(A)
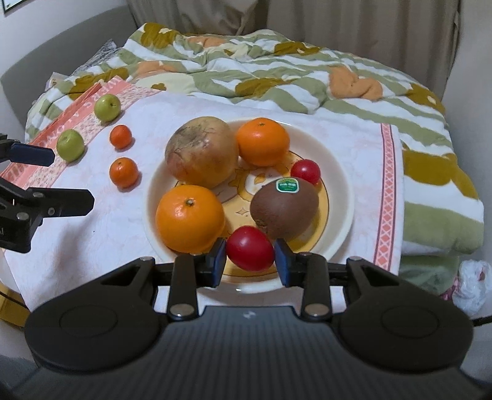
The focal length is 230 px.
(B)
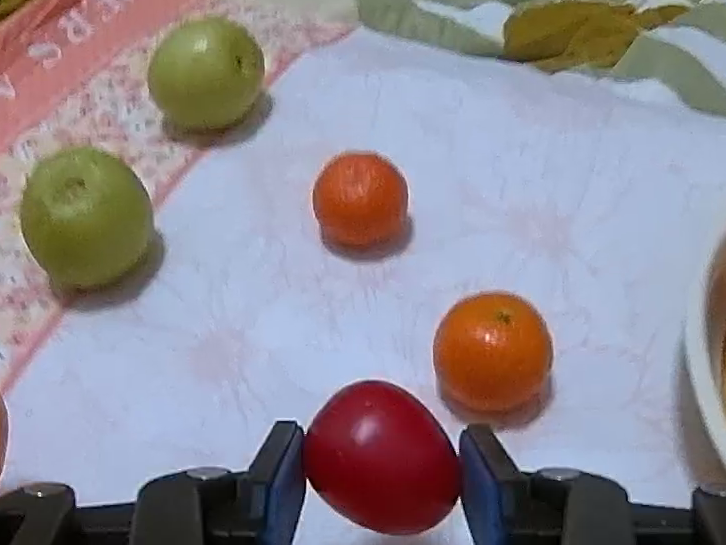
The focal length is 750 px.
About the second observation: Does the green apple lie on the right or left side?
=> left
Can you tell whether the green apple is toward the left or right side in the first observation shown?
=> left
